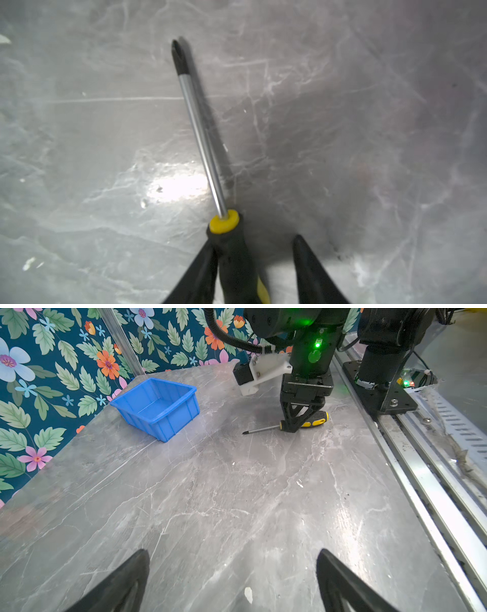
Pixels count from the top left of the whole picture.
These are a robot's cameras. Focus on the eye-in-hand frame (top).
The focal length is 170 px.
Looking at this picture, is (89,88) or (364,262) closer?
(89,88)

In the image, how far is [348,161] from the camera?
0.08m

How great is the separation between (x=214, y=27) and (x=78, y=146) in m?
0.08

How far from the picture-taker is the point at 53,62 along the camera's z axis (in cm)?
7.1

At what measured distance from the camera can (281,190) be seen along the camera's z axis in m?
0.09

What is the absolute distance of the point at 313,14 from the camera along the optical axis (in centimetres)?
6.6

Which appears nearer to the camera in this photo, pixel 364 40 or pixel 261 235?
pixel 364 40

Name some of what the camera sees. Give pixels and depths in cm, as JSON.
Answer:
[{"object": "screwdriver", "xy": [203, 142], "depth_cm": 7.4}]

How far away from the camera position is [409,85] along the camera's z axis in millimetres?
72

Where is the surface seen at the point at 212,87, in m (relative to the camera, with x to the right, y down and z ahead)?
(-0.017, -0.024, 0.073)

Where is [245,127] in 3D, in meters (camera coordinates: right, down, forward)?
(-0.003, -0.008, 0.077)

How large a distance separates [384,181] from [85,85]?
5.58 inches

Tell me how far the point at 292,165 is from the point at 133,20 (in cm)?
8.7

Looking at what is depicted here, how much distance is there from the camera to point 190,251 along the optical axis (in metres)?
0.10

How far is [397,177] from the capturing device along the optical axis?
82 mm

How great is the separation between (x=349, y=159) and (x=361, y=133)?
1.2 centimetres

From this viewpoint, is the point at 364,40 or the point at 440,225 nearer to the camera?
the point at 364,40

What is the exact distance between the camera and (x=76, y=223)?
9.0 centimetres
